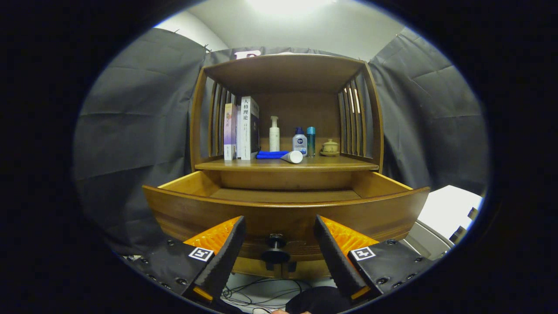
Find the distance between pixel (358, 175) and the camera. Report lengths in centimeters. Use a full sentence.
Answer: The distance from the camera to pixel (358, 175) is 42.7 centimetres.
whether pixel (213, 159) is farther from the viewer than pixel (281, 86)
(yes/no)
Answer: No
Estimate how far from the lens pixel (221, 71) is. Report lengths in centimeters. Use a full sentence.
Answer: The distance between the camera and pixel (221, 71) comes out to 37.9 centimetres.
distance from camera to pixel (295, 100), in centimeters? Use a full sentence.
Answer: Pixel (295, 100) lies at roughly 64.6 centimetres from the camera.
